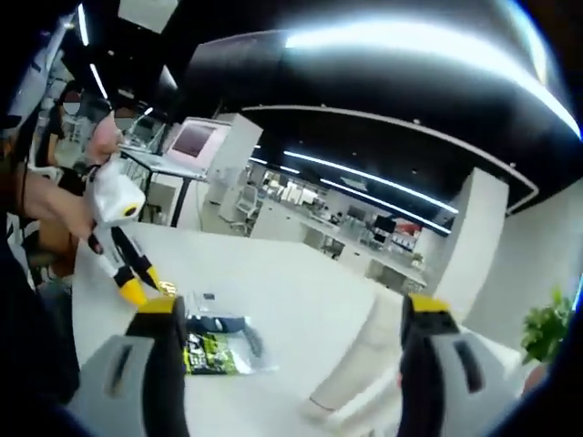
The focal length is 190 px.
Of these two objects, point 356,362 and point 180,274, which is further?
point 180,274

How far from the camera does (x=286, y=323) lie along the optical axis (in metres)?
0.34

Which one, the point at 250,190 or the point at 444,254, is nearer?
the point at 444,254

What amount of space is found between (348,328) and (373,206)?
15.872 ft

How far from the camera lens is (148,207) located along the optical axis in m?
1.73

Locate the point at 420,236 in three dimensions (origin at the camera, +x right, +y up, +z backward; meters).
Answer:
(3.318, -0.531, -4.063)

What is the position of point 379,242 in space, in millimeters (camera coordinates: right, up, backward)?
(2291, -700, -4533)

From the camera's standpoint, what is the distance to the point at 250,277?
1.589 feet

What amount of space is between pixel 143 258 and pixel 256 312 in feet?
0.76

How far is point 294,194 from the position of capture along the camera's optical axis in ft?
16.45

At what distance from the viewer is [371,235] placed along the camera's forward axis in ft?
15.25

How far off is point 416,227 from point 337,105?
11.804 ft

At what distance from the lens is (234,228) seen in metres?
3.47

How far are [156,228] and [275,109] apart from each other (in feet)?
12.83

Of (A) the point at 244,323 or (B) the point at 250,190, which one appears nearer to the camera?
(A) the point at 244,323

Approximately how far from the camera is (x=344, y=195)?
4.93m

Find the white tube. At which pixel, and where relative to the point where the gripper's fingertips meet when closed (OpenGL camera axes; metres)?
[364, 364], offset (0.059, -0.086, -0.002)

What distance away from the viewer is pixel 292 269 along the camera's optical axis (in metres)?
0.68
